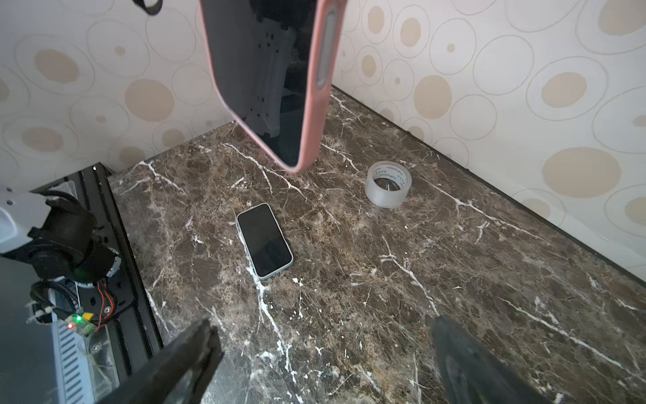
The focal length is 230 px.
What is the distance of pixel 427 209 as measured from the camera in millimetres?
509

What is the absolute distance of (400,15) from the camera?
0.562 m

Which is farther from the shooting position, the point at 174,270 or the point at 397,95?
the point at 397,95

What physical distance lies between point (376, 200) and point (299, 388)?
34.7cm

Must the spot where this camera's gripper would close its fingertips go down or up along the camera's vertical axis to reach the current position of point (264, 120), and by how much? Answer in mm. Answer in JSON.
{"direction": "up", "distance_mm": 82}

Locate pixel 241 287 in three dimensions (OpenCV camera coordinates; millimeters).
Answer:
(-147, 148, 408)

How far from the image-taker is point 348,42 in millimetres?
716

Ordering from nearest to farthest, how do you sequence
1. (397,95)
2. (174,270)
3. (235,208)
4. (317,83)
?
(317,83) → (174,270) → (235,208) → (397,95)

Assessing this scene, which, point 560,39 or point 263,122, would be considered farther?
point 560,39

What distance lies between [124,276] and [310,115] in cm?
51.4

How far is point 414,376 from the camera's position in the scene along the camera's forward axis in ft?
1.100

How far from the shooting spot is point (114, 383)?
0.327 m

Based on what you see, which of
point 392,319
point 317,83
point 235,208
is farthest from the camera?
point 235,208

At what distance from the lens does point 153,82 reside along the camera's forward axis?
565 mm

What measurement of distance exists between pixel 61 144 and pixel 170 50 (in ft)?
1.060

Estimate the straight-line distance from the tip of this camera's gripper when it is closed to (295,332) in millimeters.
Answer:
315

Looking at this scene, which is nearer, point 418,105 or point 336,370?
point 336,370

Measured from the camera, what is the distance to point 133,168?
22.70 inches

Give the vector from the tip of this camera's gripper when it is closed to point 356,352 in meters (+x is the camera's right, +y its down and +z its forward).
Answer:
(0.053, 0.172, 0.258)

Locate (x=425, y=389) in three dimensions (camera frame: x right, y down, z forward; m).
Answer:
(0.149, 0.256, 0.327)

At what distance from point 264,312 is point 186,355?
33.6 centimetres

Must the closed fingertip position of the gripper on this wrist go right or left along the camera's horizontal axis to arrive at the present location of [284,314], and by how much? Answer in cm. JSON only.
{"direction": "left", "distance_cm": 6.4}

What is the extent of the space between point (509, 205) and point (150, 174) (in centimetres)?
86.4

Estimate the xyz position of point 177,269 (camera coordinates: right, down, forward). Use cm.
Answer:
(-27.5, 12.3, 42.7)

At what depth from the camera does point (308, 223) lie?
19.17 inches

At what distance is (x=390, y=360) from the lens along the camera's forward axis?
34.6cm

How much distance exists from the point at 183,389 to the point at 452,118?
686 mm
